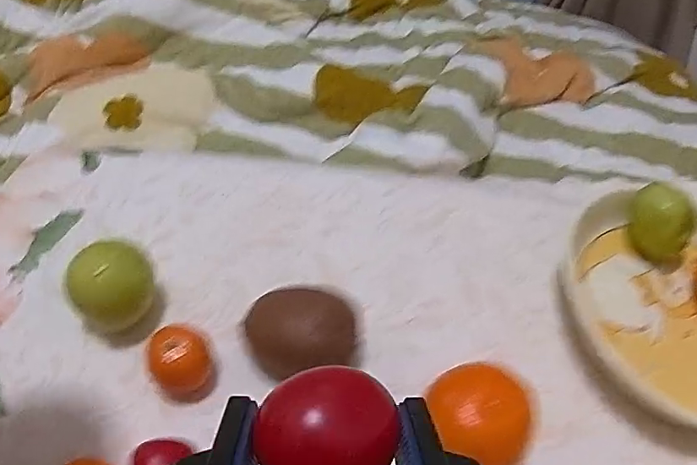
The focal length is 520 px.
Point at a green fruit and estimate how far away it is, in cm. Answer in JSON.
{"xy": [662, 219], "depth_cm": 29.7}
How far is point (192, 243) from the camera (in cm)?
34.7
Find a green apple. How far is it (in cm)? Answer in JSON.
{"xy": [111, 282], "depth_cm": 27.1}
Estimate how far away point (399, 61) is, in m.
0.868
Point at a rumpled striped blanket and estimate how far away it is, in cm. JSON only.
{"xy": [323, 88], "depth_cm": 73.9}
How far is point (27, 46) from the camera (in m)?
0.845
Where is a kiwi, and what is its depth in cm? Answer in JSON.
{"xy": [302, 329], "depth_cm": 25.9}
